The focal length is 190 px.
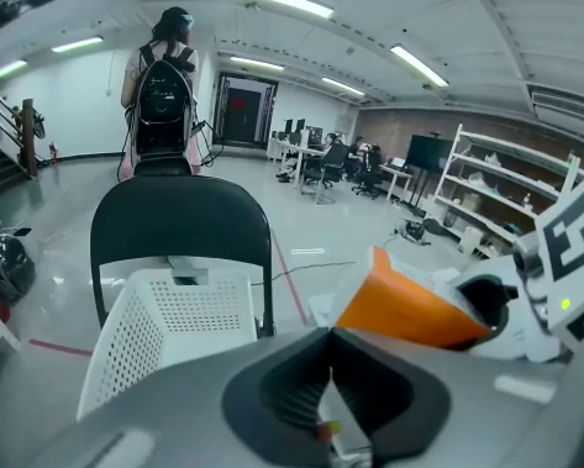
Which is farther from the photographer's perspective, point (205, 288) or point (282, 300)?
point (282, 300)

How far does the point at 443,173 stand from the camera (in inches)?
101.42

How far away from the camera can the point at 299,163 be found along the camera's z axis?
3.197m

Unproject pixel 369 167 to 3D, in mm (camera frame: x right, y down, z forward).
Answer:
(1872, -1669, 4167)

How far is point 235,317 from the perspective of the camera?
451 mm

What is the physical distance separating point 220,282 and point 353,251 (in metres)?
1.551

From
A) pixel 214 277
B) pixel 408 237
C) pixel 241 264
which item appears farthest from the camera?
pixel 408 237

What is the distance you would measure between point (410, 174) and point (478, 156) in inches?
64.35

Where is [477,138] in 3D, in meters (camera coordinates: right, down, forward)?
(3.000, -1.650, 1.965)

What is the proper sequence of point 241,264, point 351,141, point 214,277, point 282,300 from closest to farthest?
point 214,277 < point 282,300 < point 241,264 < point 351,141

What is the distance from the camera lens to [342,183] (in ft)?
15.296

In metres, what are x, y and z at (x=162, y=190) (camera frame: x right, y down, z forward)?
(-0.289, -0.094, 0.381)

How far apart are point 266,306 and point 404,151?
17.119 feet

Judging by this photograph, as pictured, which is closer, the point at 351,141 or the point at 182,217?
the point at 182,217

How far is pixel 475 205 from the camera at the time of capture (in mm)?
2067

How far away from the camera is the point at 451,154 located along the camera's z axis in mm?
2381

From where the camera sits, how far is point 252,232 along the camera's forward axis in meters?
0.431

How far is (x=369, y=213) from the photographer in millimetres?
2906

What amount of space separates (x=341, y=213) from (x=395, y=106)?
410.7cm

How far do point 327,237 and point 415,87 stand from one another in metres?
4.392

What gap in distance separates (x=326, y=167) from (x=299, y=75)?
139.94 inches

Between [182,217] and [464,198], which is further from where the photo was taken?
[464,198]

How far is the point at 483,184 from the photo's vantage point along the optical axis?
1.966 metres
